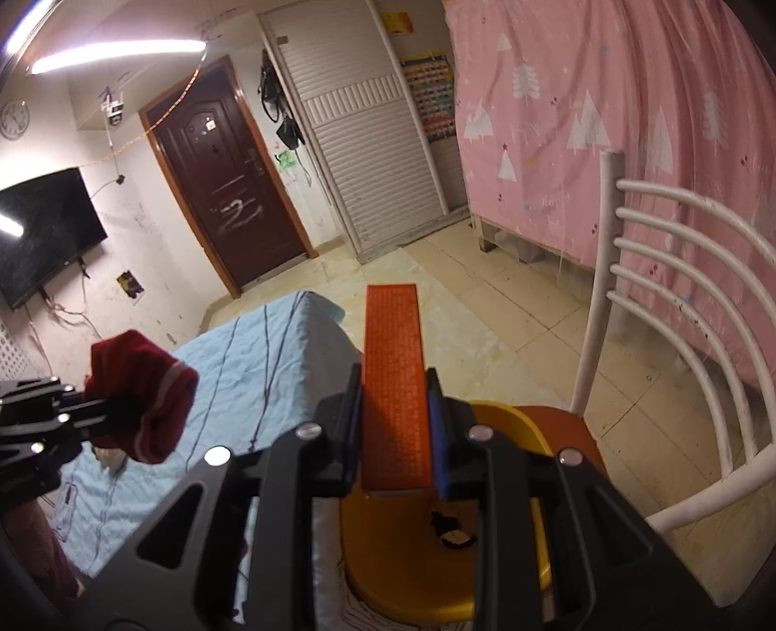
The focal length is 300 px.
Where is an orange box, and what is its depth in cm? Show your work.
Position in the image: (396, 379)
Opposite edges: (362, 389), (425, 387)
Apparent size = √((425 − 362)² + (389 − 387)²) = 63 px
Actual size ≈ 2.3 cm
Depth = focal length × actual size ÷ apparent size = 300 × 2.3 ÷ 63 = 11.0 cm
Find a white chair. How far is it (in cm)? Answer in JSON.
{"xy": [610, 210], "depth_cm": 26.2}
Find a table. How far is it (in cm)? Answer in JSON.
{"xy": [272, 359], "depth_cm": 28.3}
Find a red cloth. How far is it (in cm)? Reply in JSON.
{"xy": [146, 393], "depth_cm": 10.1}
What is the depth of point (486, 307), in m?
1.377
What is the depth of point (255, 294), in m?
2.426
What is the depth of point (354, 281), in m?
2.010
